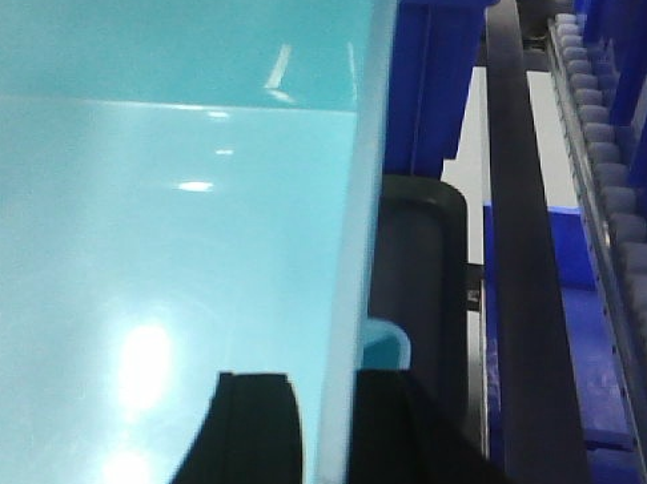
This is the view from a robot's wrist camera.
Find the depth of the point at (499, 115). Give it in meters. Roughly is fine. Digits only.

0.57

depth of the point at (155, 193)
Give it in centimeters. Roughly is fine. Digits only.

22

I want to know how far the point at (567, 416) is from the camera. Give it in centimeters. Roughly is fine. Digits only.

34

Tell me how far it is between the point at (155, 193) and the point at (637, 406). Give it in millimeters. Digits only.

324

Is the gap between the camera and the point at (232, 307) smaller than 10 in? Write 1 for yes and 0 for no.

1

